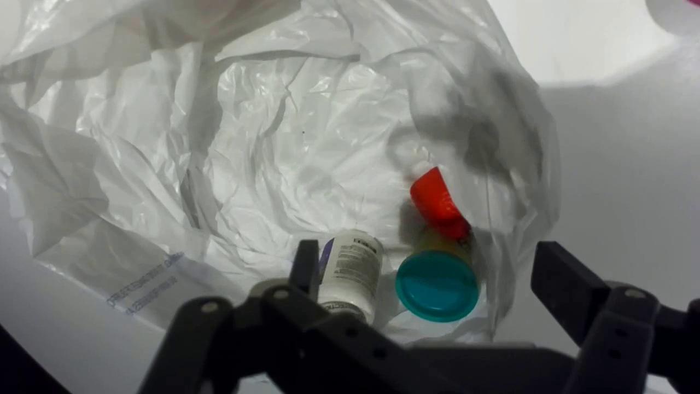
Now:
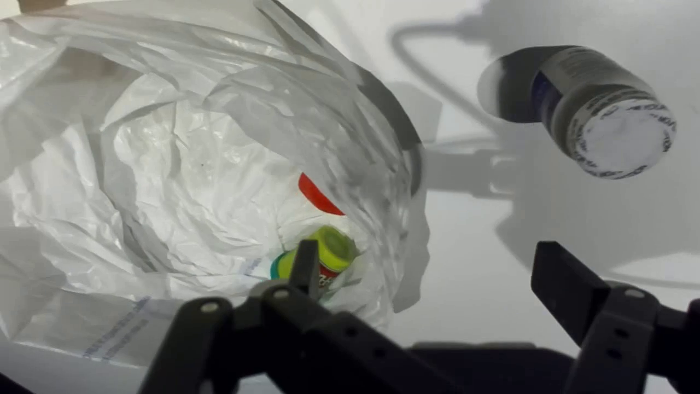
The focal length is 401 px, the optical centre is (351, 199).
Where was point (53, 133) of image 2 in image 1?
[170, 45]
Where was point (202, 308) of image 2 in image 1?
on the gripper
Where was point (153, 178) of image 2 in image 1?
[243, 129]
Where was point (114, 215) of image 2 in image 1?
[185, 155]
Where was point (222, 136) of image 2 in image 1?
[342, 109]
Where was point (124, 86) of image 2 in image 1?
[267, 19]
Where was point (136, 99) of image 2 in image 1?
[277, 39]
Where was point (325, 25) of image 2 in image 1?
[513, 28]
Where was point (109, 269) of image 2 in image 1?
[159, 211]
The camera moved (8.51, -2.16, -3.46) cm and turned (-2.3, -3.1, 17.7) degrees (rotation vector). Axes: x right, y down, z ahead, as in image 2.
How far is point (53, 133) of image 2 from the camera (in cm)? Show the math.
Same point in image 1: (170, 45)
Lens distortion: small
Without the rotation = (170, 45) rotated by (2.3, 3.1, -17.7) degrees = (153, 89)
Shift in x = 153 - 53 = 100 px
Pixels from centre = 153 - 351 = -198 px
Depth = (focal length × move right - pixels from centre × move ahead) / shift = (401 × 8.51 - (-198) × (-3.46)) / 100 = (3412.51 - 685.08) / 100 = 2727.43 / 100 = 27.3 cm
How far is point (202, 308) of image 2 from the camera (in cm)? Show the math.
Same point in image 1: it moves with the camera, so can't triangulate
Estimated depth ≈ 10.4 cm
